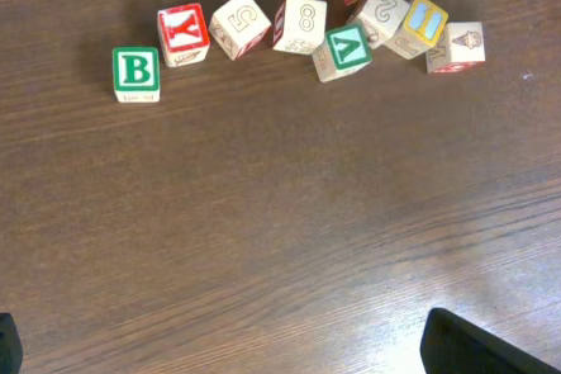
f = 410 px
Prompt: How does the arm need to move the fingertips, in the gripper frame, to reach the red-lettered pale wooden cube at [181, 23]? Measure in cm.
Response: 2.9 cm to the left / 5.0 cm up / 22.8 cm forward.

